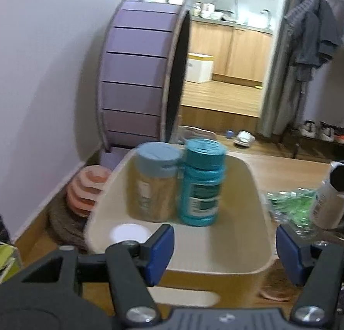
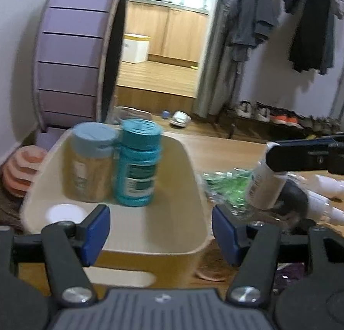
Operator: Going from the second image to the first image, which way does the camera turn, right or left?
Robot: left
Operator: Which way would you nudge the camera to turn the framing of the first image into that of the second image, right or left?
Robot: right
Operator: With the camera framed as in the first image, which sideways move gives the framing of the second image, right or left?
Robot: right
